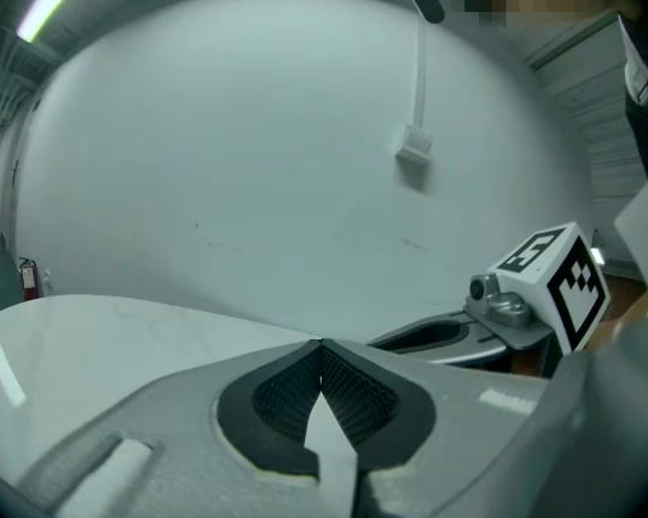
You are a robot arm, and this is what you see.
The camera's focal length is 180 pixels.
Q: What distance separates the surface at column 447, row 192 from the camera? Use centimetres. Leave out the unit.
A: 46.3
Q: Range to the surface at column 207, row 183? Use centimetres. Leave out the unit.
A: 42.7
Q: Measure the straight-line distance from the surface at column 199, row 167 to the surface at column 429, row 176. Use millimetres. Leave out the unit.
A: 667
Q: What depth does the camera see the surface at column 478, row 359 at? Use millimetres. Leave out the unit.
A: 83
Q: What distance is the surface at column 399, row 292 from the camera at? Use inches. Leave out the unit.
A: 19.5
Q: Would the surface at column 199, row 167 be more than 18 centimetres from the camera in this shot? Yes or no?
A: Yes
